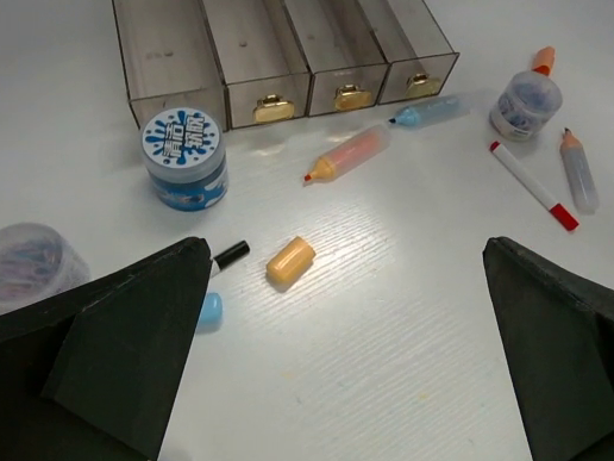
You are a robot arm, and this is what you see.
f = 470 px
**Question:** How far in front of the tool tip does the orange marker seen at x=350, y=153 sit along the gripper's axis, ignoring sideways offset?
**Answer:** 9.4 in

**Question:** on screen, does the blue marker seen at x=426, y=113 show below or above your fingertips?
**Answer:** Above

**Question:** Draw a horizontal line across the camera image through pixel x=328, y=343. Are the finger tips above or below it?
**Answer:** Above

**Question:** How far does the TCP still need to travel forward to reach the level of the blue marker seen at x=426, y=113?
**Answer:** 11.9 in

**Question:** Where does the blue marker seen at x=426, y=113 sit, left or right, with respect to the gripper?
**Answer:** Right

